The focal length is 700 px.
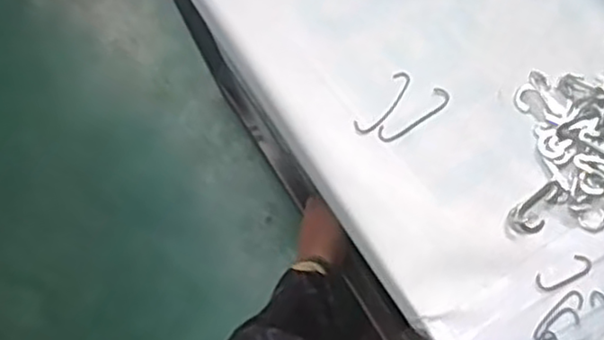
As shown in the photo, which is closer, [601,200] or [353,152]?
[601,200]

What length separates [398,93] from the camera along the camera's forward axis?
459mm

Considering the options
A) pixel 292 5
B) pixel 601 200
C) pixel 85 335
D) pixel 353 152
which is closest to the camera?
pixel 601 200

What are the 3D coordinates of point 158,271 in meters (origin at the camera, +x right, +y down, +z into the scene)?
(-0.238, 0.168, 1.296)

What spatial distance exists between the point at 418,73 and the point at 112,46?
1.22 meters

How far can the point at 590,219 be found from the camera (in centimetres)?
40.6

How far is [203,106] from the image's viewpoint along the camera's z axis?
1444mm

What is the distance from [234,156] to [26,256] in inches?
15.06

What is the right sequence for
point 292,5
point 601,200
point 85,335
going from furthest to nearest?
point 85,335 → point 292,5 → point 601,200

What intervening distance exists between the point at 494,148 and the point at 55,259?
105.1cm

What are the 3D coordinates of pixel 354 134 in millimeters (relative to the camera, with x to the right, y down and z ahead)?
(34, -23, 451)

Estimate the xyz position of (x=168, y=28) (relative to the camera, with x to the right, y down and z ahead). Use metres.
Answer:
(-0.280, -0.306, 1.546)

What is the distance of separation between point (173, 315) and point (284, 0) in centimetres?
88.8

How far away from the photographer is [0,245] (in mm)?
1345

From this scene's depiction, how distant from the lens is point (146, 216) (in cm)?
132.8

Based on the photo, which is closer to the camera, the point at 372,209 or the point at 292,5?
the point at 372,209

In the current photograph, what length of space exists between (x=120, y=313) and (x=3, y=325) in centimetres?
20.0

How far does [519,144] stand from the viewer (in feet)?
1.41

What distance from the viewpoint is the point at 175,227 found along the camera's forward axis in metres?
1.31

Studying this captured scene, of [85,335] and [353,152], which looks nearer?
[353,152]

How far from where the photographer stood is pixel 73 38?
5.249ft

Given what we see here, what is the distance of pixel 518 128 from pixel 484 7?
0.10 m

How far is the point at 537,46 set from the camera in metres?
0.46
